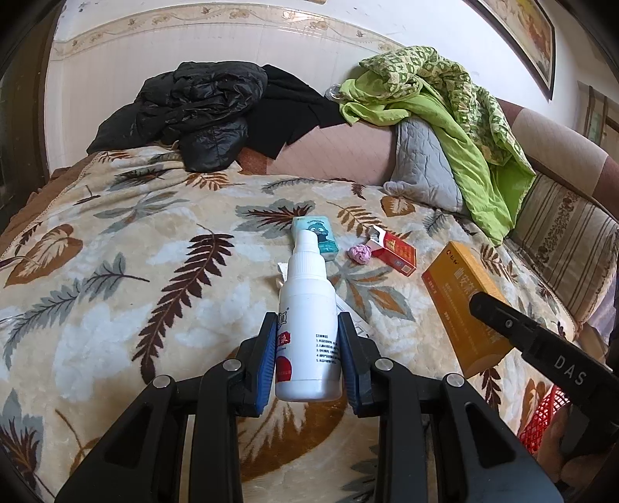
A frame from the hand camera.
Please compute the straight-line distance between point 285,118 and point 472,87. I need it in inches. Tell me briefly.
distance from point 285,118 to point 472,87 is roughly 27.8 in
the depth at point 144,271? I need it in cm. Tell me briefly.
From where the picture was taken, point 144,271 is about 22.8 cm away.
